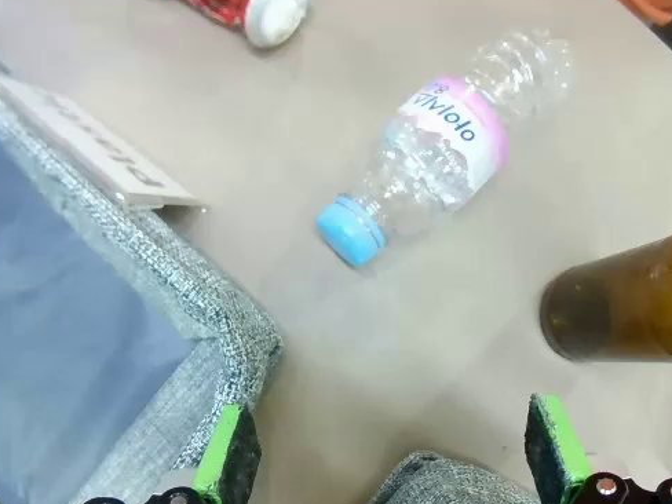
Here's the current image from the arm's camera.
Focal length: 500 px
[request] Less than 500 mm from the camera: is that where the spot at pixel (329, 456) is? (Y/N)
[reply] Y.
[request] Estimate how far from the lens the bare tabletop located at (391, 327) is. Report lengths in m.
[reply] 0.250
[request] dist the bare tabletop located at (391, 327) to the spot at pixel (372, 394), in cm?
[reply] 3.6
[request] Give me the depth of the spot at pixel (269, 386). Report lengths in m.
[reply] 0.241
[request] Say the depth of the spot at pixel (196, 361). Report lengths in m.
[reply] 0.226
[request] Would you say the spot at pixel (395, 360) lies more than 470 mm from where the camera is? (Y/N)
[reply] N.
